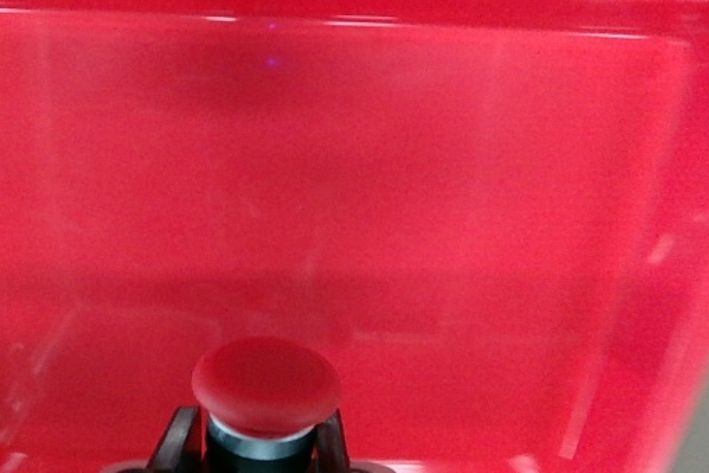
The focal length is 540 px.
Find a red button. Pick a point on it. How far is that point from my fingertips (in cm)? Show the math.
Where the fingertips would meet: pixel (255, 437), depth ≈ 16.4 cm
Red button: pixel (267, 387), depth ≈ 13.8 cm
Ahead = object depth − fingertip depth = 13.8 − 16.4 = -2.6 cm
Right of the fingertips ≈ 0.5 cm
Down from the fingertips ≈ -2.3 cm
Straight-line distance = √(ahead² + right² + down²) = √((-2.6)² + 0.5² + (-2.3)²) = 3.5 cm
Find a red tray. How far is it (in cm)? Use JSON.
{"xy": [431, 159], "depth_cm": 19.8}
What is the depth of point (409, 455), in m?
0.256
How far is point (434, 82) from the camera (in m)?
0.187
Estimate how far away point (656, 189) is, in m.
0.202
